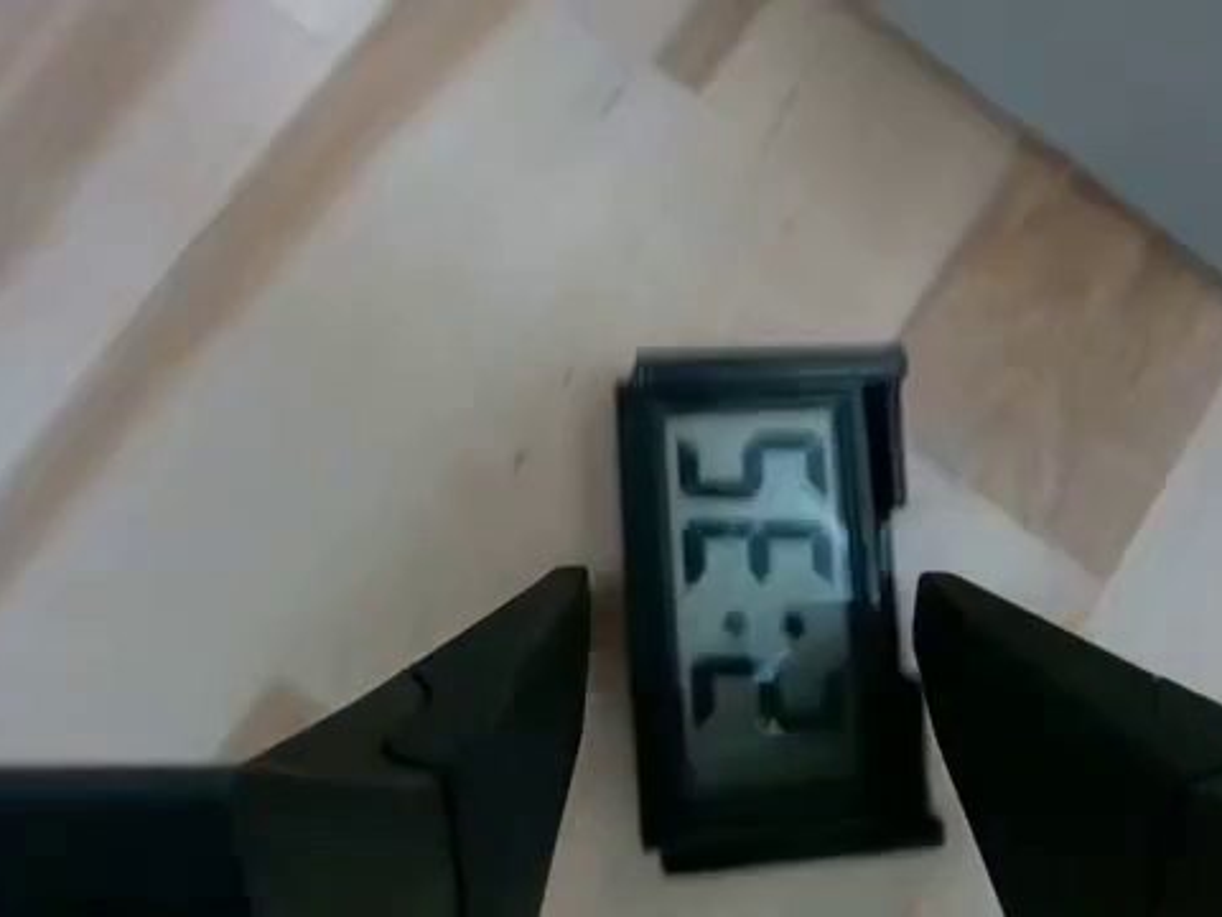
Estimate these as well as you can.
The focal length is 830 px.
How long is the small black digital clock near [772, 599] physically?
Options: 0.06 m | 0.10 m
0.06 m
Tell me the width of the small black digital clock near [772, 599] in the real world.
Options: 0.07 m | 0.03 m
0.03 m
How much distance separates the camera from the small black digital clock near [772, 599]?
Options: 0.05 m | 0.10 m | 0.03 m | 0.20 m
0.10 m
